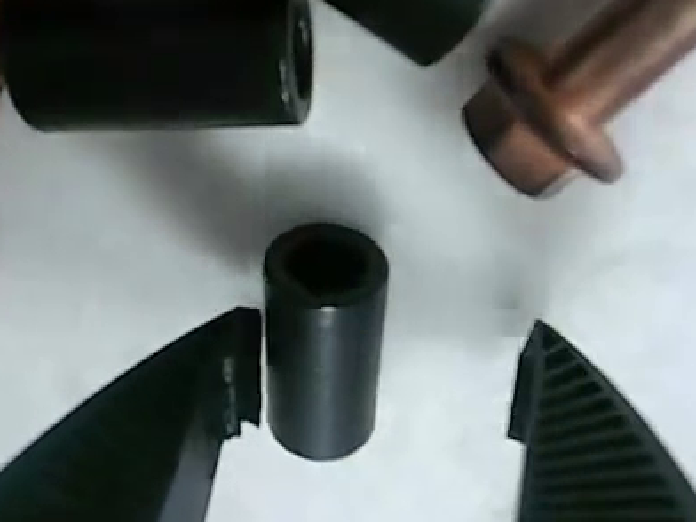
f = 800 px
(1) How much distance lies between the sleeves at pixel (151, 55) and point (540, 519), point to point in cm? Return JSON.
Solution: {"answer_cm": 6.6}
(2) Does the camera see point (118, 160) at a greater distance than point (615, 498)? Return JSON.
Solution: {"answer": true}
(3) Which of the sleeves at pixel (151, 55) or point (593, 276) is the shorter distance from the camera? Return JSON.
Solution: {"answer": "sleeves at pixel (151, 55)"}
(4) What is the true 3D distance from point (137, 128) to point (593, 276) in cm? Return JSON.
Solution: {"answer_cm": 6.7}
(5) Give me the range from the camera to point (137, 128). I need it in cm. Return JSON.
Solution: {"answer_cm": 9.7}
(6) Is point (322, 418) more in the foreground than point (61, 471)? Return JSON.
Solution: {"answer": false}
